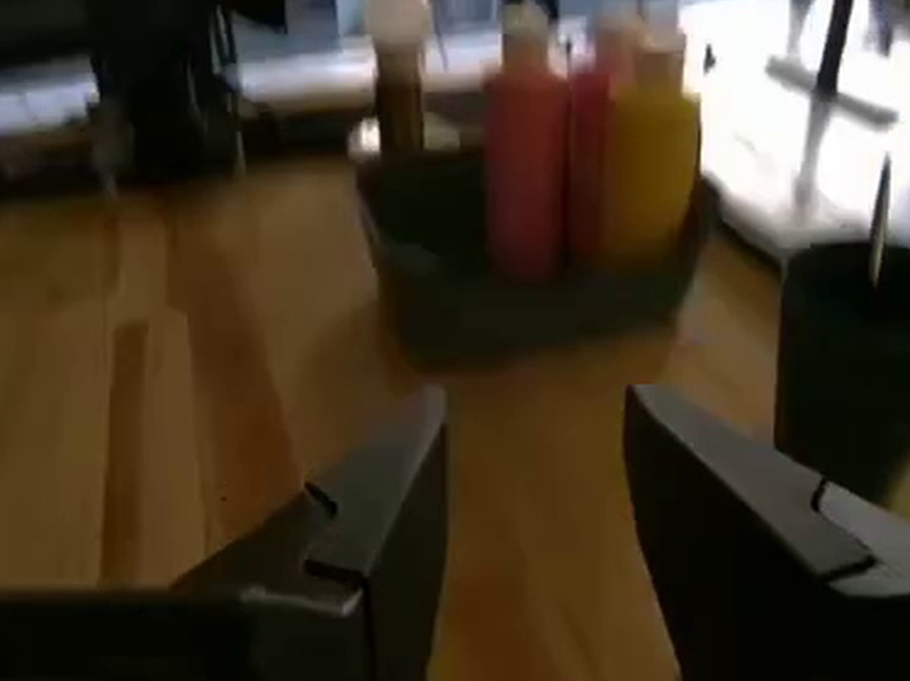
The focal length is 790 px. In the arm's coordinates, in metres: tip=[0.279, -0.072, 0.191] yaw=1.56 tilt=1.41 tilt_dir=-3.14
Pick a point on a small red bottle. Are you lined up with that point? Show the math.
Small red bottle: pixel (526, 86)
Where the gripper would land if it went straight down: below the image
Offset right in the image ≈ 0.013 m
Offset up in the image ≈ 0.352 m
Image right, in the arm's axes = (cos(yaw), sin(yaw)) = (cos(1.56), sin(1.56)) = (0.011, 1.000)
Image up, in the arm's axes = (-sin(yaw), cos(yaw)) = (-1.000, 0.011)
Move = offset right × image right + offset up × image up = 0.013 × (0.011, 1.000) + 0.352 × (-1.000, 0.011) = (-0.352, 0.017) m
Goal = tip + move = (0.279, -0.072) + (-0.352, 0.017) = (-0.073, -0.055) m
Distance to move = √((-0.352)² + 0.017²) = 0.352 m
Lined up (within 0.02 m)? 0.352 ≥ 0.02, so no
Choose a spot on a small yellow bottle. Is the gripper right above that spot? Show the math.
Small yellow bottle: pixel (658, 120)
Where the gripper would land if it went straight down: below the image
Offset right in the image ≈ 0.079 m
Offset up in the image ≈ 0.309 m
Image right, in the arm's axes = (cos(yaw), sin(yaw)) = (cos(1.56), sin(1.56)) = (0.011, 1.000)
Image up, in the arm's axes = (-sin(yaw), cos(yaw)) = (-1.000, 0.011)
Move = offset right × image right + offset up × image up = 0.079 × (0.011, 1.000) + 0.309 × (-1.000, 0.011) = (-0.308, 0.082) m
Goal = tip + move = (0.279, -0.072) + (-0.308, 0.082) = (-0.029, 0.010) m
Distance to move = √((-0.308)² + 0.082²) = 0.319 m
Lined up (within 0.02 m)? 0.319 ≥ 0.02, so no
